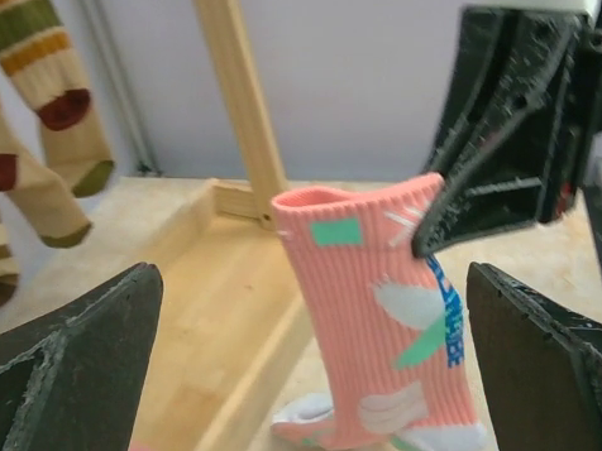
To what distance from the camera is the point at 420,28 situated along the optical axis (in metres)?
0.719

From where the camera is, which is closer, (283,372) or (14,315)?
(283,372)

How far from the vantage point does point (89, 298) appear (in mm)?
116

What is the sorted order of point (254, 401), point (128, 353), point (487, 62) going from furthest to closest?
point (254, 401) → point (487, 62) → point (128, 353)

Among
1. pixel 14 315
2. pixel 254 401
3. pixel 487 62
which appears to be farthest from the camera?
pixel 14 315

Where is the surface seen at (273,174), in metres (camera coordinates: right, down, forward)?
(-0.033, -0.062, 0.669)

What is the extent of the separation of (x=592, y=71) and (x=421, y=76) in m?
0.533

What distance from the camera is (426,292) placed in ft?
0.797

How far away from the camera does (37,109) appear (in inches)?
21.10

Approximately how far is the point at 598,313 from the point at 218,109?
61.8 centimetres

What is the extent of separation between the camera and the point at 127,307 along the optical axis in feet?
0.412

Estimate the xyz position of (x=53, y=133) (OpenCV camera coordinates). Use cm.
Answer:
(-25.7, -9.6, 56.8)

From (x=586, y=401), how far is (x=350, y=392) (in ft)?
0.667

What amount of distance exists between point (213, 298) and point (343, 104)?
0.359 metres

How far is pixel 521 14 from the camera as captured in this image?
24.1cm

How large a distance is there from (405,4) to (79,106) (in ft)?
1.402

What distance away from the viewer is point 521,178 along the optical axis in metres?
0.258

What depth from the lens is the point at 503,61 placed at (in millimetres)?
248

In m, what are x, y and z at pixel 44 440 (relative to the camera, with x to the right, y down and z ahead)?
(-0.041, 0.035, 0.089)

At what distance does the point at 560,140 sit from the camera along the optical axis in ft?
0.832

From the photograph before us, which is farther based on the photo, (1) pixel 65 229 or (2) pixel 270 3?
(2) pixel 270 3

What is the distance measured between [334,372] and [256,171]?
16.87 inches

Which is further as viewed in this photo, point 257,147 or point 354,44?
point 354,44
